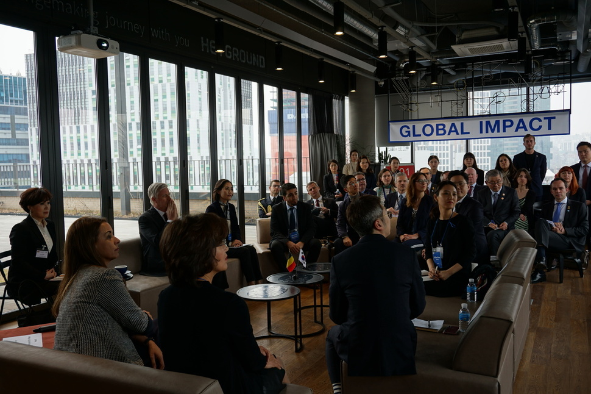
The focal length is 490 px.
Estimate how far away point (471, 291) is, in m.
3.727
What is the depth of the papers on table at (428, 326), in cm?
320.3
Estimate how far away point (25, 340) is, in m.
2.861
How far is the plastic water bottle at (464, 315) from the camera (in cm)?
326.2
